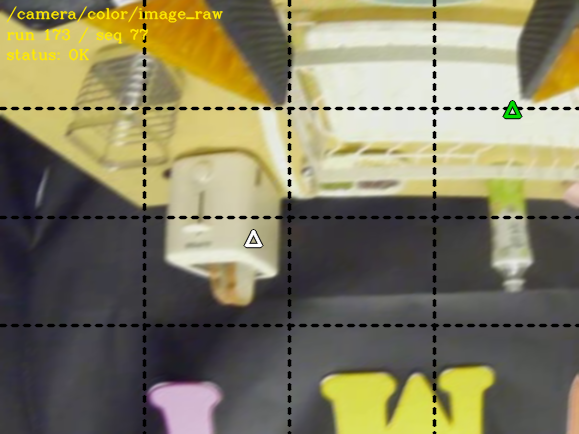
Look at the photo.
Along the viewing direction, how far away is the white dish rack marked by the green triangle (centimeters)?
44.0 cm
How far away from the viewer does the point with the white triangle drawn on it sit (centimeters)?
63.1 cm
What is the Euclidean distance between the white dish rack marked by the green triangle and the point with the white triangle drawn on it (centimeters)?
38.0 cm
